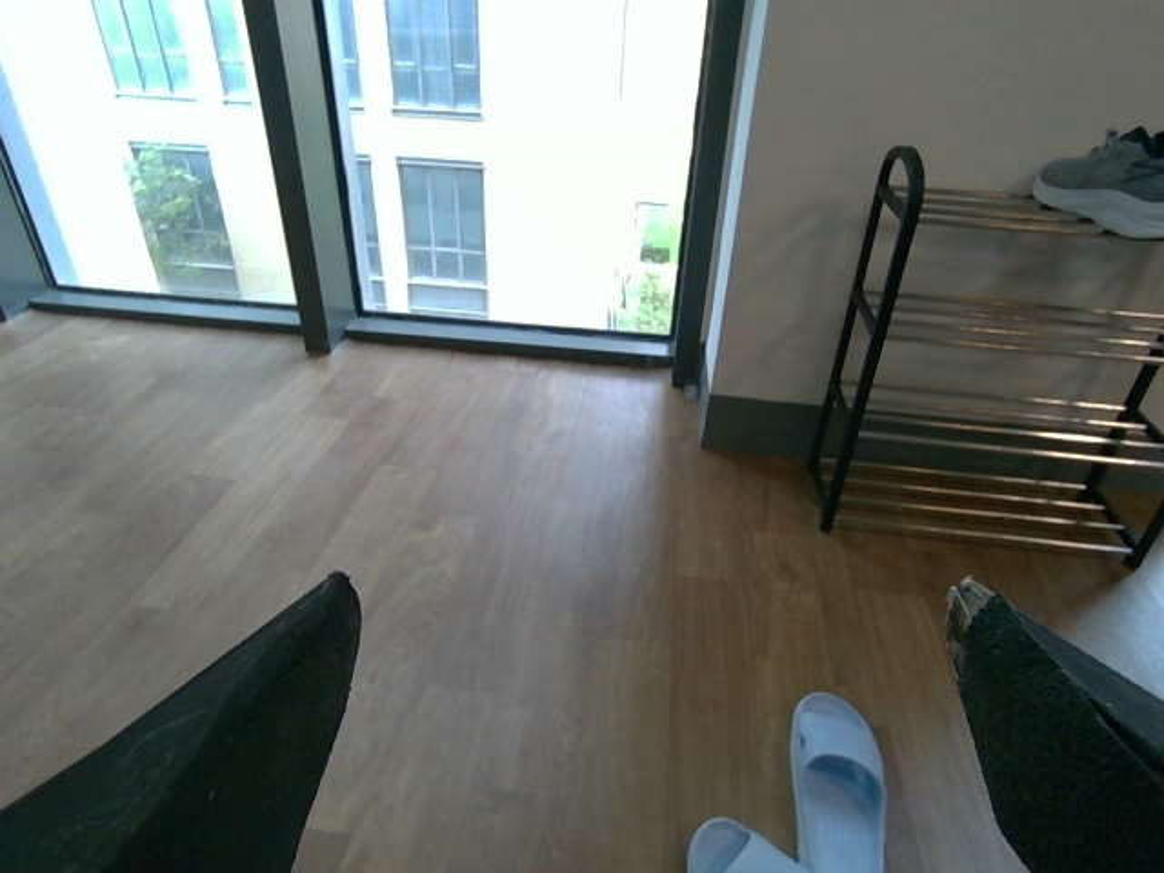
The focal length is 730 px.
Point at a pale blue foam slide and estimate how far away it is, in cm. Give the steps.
Position in the image: (839, 772)
Endpoints: (794, 786), (883, 780)
Size in the image = sqrt((883 - 794)^2 + (786 - 780)^2) = 89 px
Real size ≈ 8.3 cm
Distance from the camera = focal length * real size / size in the image = 730 * 8.3 / 89 = 68.1 cm
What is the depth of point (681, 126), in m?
1.547
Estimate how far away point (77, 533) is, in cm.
102.7
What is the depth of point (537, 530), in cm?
103.2
